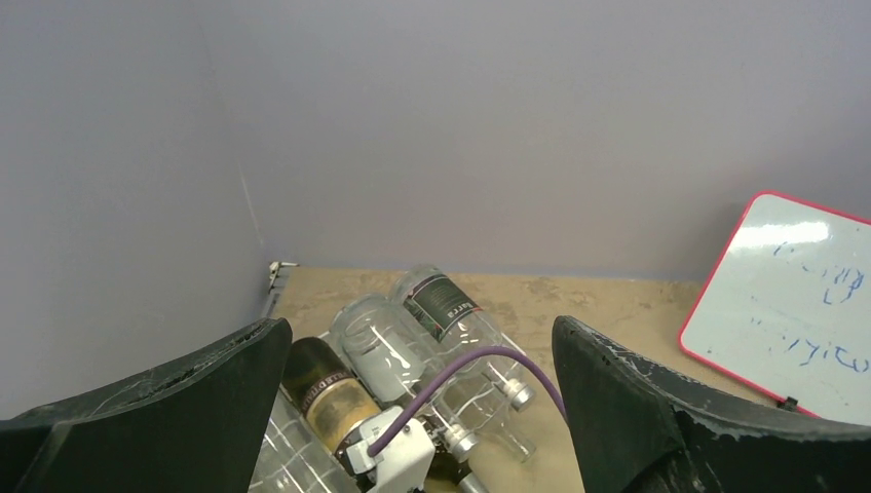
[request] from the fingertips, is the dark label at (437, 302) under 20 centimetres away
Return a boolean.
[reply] False
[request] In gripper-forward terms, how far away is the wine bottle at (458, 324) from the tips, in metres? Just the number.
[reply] 0.230
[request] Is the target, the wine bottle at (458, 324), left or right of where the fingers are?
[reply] right
